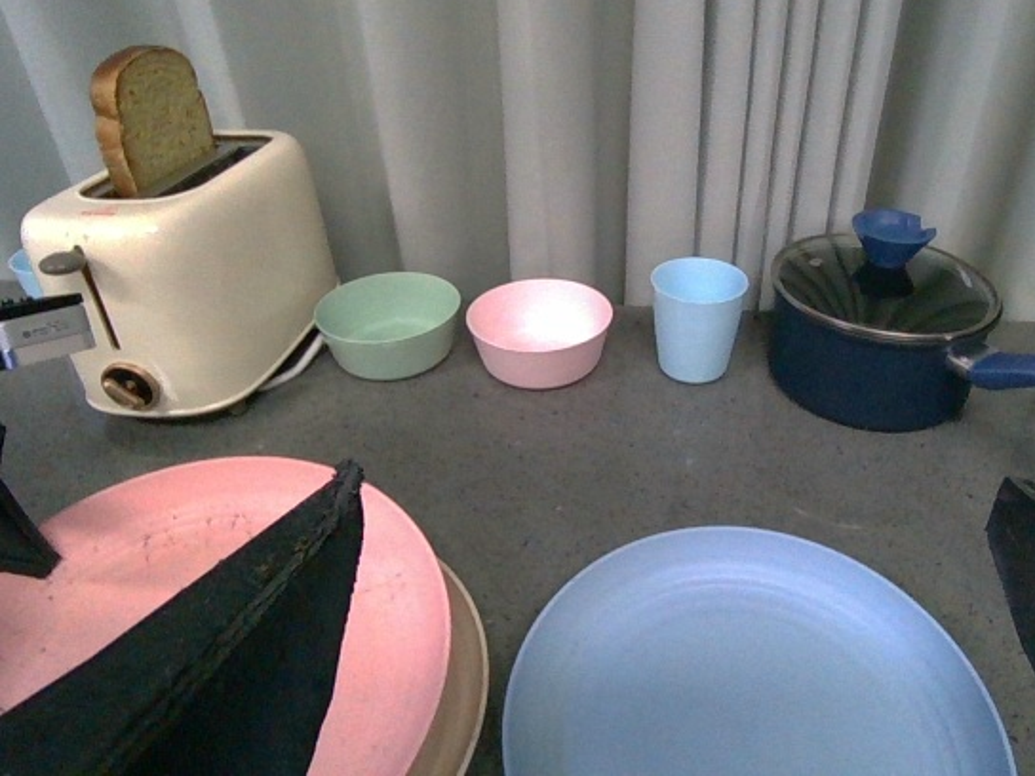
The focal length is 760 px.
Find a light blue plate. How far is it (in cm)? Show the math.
Position in the image: (708, 651)
Edge pixels: (520, 651), (961, 651)
Size in pixels = 961 - 520 = 441 px
Physical size ≈ 21.2 cm
Distance from the camera = focal length * physical size / size in pixels = 760 * 21.2 / 441 = 36.5 cm
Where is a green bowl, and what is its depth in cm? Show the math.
Position in the image: (387, 324)
Edge pixels: (316, 326), (453, 326)
Size in pixels = 453 - 316 = 137 px
Physical size ≈ 11.1 cm
Distance from the camera = focal length * physical size / size in pixels = 760 * 11.1 / 137 = 61.6 cm
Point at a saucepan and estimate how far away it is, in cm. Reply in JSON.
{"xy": [885, 318], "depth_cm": 53.0}
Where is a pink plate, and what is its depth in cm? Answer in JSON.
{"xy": [145, 537], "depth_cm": 39.7}
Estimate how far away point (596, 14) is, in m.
0.601
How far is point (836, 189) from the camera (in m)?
0.659
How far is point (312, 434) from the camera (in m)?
0.555
